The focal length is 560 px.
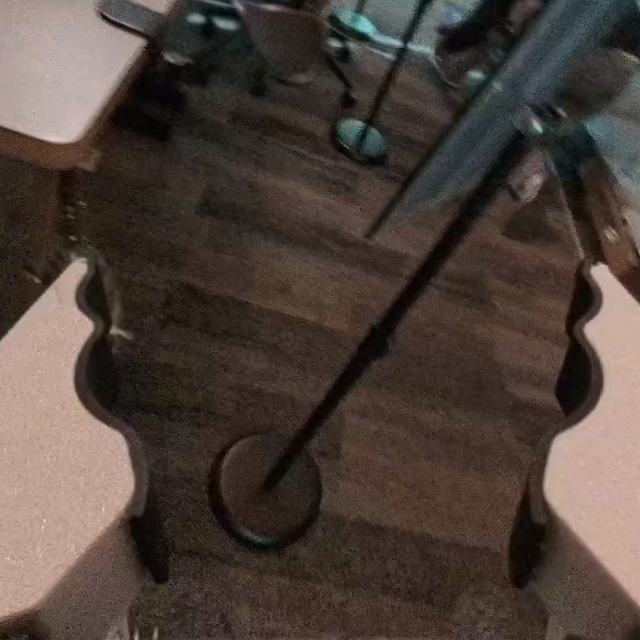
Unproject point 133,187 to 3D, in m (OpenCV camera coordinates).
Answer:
(-0.531, -0.386, 1.603)

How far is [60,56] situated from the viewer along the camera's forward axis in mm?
576

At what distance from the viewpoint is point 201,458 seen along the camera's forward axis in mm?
1210

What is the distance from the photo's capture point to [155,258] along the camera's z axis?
1.48m

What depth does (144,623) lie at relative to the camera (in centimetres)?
100.3

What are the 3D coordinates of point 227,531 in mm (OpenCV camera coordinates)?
(-181, 418, 1139)

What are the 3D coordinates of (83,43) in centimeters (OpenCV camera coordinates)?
(-25.4, -30.1, 60.0)

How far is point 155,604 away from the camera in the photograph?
1.03 m

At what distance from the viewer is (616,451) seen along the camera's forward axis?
77 millimetres

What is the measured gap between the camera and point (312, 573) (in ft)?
3.78

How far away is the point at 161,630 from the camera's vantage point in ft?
3.28

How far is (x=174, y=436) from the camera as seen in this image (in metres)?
1.22
